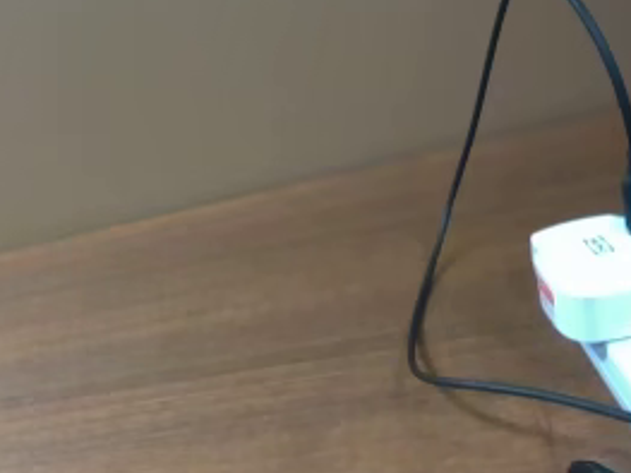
depth at the spot at pixel x=514, y=421	14.1 in
the spot at pixel x=89, y=277-the spot at pixel x=565, y=298 closer to camera	the spot at pixel x=565, y=298
more remote of the spot at pixel x=425, y=229 and the spot at pixel x=421, y=87	the spot at pixel x=421, y=87
3D dist the spot at pixel x=425, y=229 to the spot at pixel x=89, y=277	9.8 in
depth reading for the spot at pixel x=483, y=382	15.1 in
the spot at pixel x=565, y=298 ↔ the spot at pixel x=173, y=82 distance	14.0 in
estimated depth of the spot at pixel x=173, y=82	23.4 in
